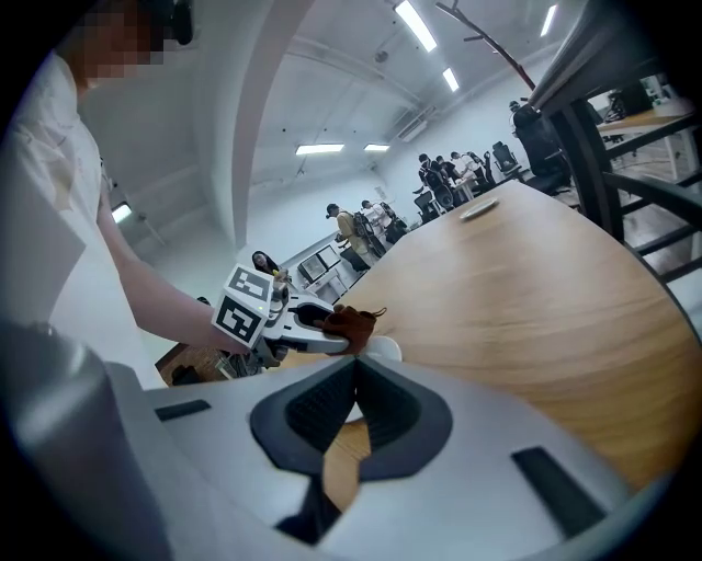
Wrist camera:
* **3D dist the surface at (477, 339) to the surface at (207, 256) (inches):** 129.9
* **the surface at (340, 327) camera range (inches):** 9.3
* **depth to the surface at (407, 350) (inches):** 9.4
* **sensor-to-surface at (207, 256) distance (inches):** 86.4
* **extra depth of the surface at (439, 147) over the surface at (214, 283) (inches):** 58.5
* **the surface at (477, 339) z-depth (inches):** 6.7
